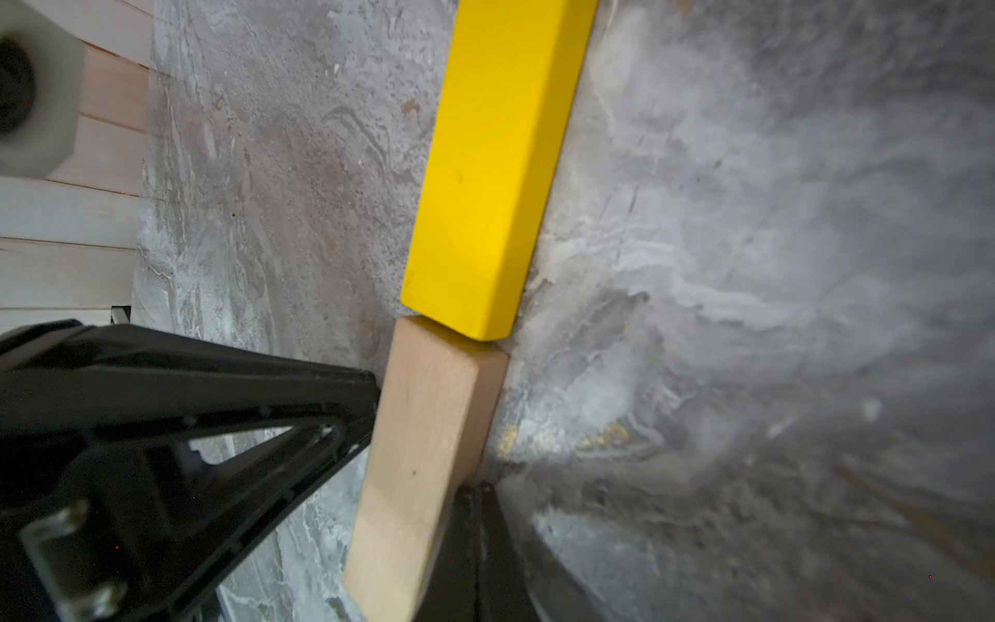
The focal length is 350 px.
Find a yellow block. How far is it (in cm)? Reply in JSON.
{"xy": [516, 53], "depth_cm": 7.3}
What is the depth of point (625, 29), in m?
0.074
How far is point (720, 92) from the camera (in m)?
0.065
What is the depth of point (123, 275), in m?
0.432
